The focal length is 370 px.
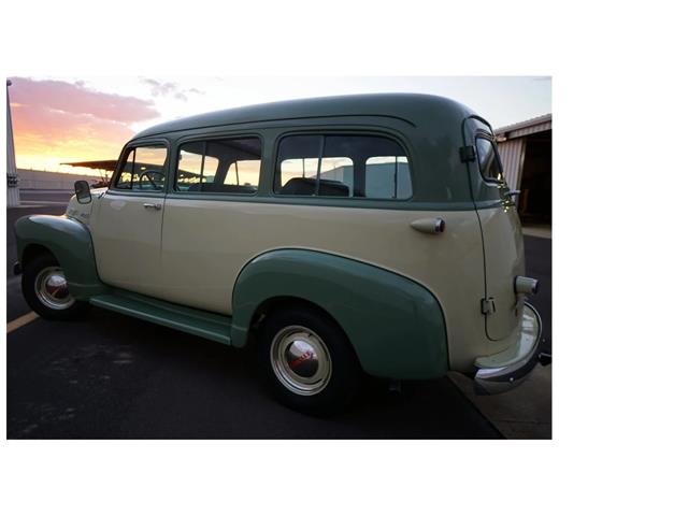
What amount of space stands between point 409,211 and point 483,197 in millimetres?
488

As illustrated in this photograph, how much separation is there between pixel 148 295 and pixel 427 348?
102 inches

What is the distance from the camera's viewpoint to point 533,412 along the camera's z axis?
2637 millimetres

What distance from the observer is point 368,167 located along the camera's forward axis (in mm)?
2338

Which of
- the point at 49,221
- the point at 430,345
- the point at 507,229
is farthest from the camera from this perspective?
the point at 49,221

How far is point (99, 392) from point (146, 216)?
146cm

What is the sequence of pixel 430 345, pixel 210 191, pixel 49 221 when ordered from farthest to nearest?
pixel 49 221 > pixel 210 191 > pixel 430 345

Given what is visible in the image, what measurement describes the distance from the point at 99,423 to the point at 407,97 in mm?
2816

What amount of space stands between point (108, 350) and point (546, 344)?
3.69m

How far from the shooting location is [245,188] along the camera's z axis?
2.83 m

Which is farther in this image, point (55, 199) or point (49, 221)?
point (55, 199)

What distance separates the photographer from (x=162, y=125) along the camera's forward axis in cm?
336

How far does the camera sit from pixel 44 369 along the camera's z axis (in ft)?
9.66

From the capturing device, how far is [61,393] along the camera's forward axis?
2.62 m

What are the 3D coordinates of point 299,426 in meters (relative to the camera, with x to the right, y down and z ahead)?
(-0.29, 1.09, 2.39)

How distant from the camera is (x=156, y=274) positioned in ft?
10.5

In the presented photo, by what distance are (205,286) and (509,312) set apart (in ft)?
7.35

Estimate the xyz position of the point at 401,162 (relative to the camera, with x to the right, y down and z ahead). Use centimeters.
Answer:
(35, -58, 224)

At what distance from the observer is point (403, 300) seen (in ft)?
6.80

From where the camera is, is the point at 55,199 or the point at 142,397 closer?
the point at 142,397

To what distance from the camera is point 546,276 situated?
6.50 m

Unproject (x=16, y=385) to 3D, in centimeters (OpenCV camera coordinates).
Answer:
(-242, 94, 271)

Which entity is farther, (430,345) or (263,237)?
(263,237)
